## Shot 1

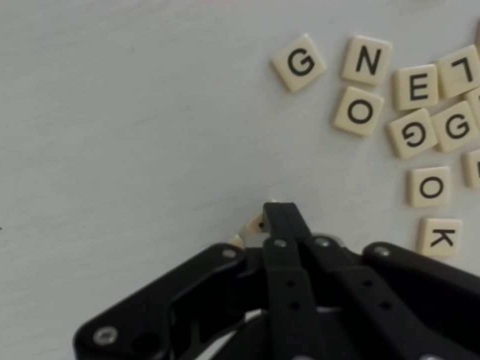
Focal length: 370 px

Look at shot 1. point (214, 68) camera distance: 16 centimeters
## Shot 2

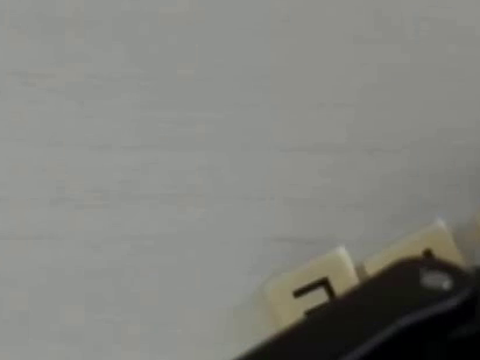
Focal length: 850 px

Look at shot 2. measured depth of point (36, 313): 19 centimeters
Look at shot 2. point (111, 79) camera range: 18 centimeters
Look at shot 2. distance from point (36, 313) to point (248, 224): 5 centimeters
